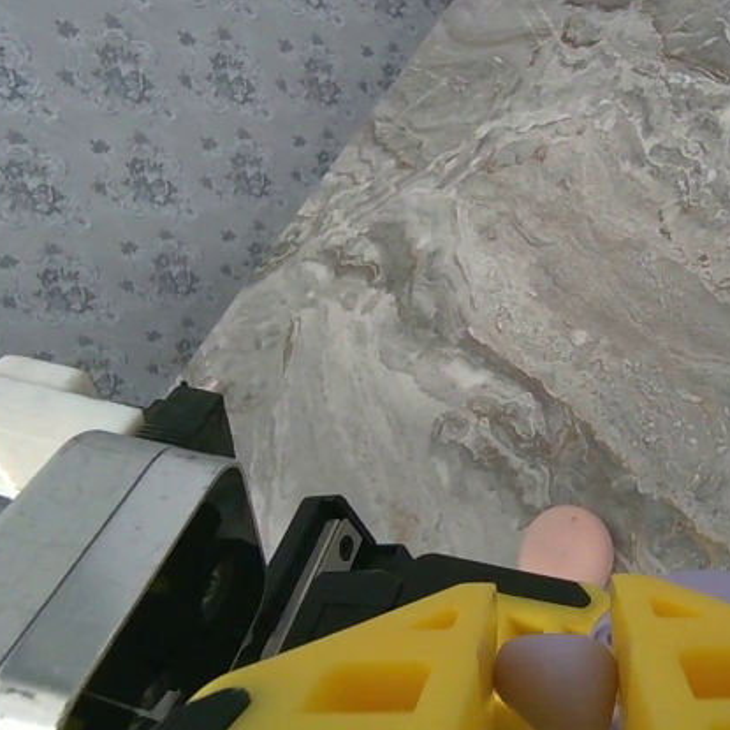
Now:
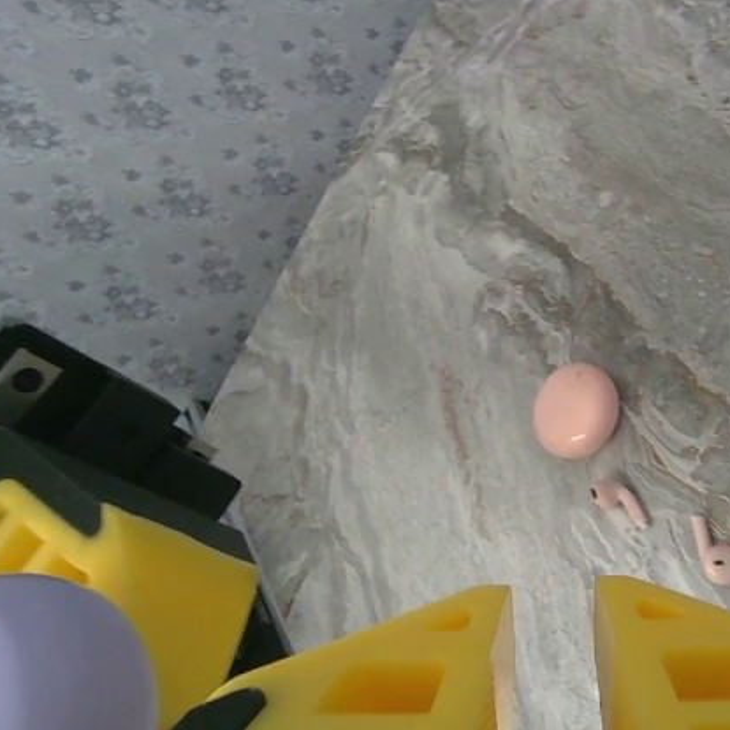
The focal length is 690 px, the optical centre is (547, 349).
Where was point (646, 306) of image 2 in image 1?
[633, 449]
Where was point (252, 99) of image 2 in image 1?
[162, 193]
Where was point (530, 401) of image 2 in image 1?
[507, 543]
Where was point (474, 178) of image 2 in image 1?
[425, 301]
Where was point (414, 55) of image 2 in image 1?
[349, 169]
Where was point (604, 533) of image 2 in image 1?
hidden
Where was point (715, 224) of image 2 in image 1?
[701, 373]
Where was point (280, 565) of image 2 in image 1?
out of view
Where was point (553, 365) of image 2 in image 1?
[530, 504]
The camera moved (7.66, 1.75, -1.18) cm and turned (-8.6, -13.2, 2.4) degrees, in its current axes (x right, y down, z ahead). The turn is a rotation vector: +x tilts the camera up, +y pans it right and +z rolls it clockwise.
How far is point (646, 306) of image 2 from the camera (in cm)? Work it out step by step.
Match in image 1: (633, 449)
Lens distortion: small
With the camera's turn undone = (633, 449) rotated by (8.6, 13.2, -2.4) degrees = (803, 340)
Shift in x = 803 - 646 = 157 px
Pixels from centre = 803 - 547 = 256 px
Depth = (focal length * move right - pixels from centre * move ahead) / shift = (690 * 7.66 - 256 * (-1.18)) / 157 = (5285.4 - (-302.08)) / 157 = 5587.48 / 157 = 35.6 cm
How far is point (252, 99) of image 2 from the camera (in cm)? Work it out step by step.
Match in image 1: (162, 193)
Lens distortion: small
With the camera's turn undone = (162, 193) rotated by (8.6, 13.2, -2.4) degrees = (331, 113)
Shift in x = 331 - 252 = 79 px
Pixels from centre = 331 - 547 = -216 px
Depth = (focal length * move right - pixels from centre * move ahead) / shift = (690 * 7.66 - (-216) * (-1.18)) / 79 = (5285.4 - 254.88) / 79 = 5030.52 / 79 = 63.7 cm
